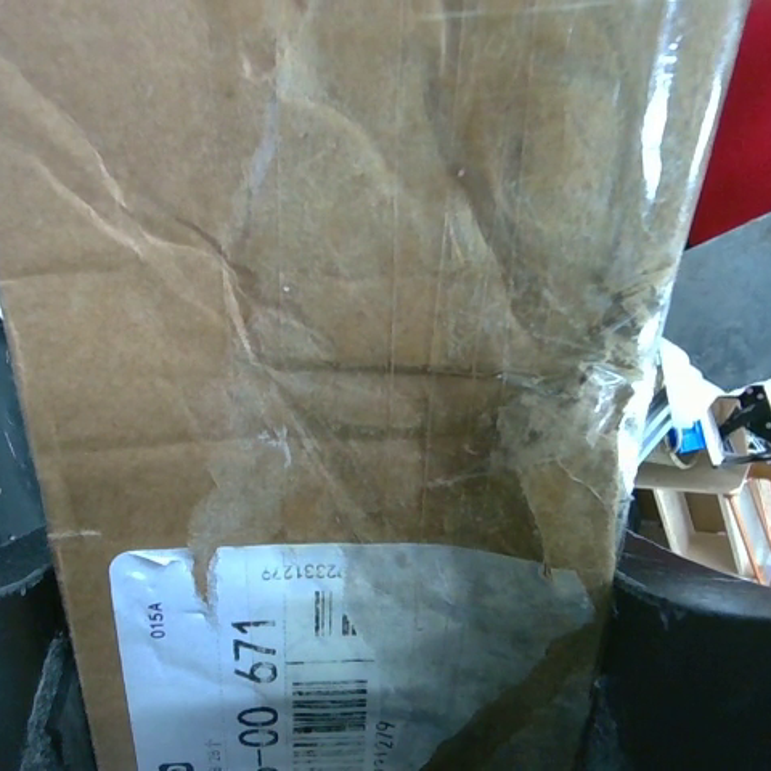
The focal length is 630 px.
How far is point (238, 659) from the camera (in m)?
0.075
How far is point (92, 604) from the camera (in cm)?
7.2
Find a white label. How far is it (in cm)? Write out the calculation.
Position in the image: (281, 659)
Opposite edges: (121, 656), (545, 656)
Size in the image = 545 - 121 = 424 px
Real size ≈ 5.1 cm
Distance = focal length * real size / size in the image = 630 * 5.1 / 424 = 7.6 cm
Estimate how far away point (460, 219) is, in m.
0.062
